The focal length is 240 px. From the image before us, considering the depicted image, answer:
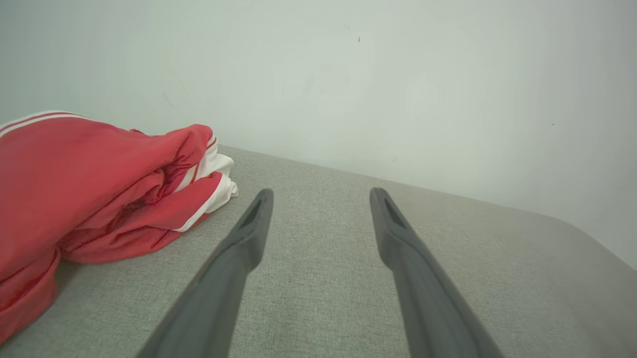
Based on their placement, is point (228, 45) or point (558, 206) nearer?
point (228, 45)

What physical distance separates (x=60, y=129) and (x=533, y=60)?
0.85m

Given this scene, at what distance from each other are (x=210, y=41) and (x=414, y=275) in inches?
24.80

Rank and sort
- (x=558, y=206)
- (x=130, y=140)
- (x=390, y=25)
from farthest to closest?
(x=558, y=206), (x=390, y=25), (x=130, y=140)

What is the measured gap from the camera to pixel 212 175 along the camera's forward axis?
27.3 centimetres

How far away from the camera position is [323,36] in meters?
0.52

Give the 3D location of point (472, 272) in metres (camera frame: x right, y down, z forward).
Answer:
(0.196, 0.106, 0.303)

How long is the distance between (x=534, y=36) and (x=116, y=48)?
95.1 centimetres

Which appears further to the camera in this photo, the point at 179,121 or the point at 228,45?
the point at 179,121

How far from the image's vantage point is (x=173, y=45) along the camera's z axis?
0.52 m

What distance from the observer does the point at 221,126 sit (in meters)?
0.61

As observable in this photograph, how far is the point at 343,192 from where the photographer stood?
399 millimetres

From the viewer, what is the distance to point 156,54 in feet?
1.72

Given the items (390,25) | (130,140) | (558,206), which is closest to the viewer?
(130,140)

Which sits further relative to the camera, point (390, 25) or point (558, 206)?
point (558, 206)

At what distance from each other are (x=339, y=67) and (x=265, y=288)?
1.657 feet

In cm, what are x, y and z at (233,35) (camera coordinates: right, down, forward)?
(-18.8, -33.9, 51.3)

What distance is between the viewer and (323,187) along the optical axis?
0.40m

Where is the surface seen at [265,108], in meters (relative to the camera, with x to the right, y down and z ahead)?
(-0.133, -0.202, 0.588)

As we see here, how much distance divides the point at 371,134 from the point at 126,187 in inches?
21.44

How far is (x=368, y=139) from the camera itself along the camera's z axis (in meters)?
0.63

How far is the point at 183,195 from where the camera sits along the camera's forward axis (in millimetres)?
238

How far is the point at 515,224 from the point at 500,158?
28.7 cm
